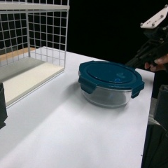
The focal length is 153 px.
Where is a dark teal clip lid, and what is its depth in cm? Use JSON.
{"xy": [110, 75], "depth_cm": 35.4}
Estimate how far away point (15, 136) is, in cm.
26.2
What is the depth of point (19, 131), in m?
0.271
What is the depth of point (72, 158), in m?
0.232
